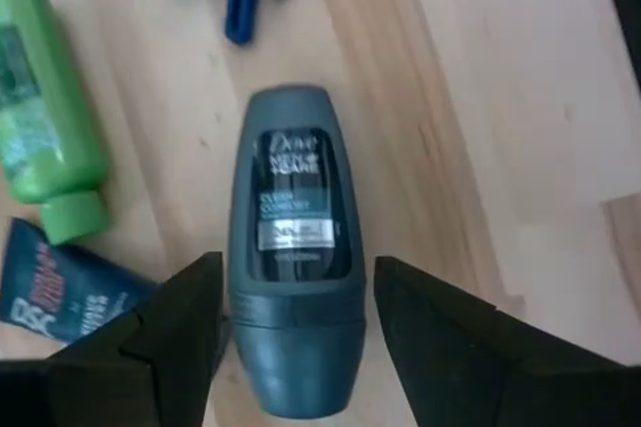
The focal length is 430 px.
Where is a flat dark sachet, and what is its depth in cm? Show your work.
Position in the image: (57, 302)
Opposite edges: (43, 336), (85, 248)
Span in the image = sqrt((85 - 43)^2 + (336 - 248)^2) = 98 px
True span: about 4.0 cm
Distance from the camera = focal length * true span / span in the image = 430 * 4.0 / 98 = 17.6 cm
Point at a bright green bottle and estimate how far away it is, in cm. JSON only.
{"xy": [28, 107], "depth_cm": 15.6}
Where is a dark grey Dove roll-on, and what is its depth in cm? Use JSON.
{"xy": [290, 233], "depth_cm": 13.6}
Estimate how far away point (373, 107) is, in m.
0.17
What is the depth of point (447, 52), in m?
0.17
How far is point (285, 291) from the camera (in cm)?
13.2
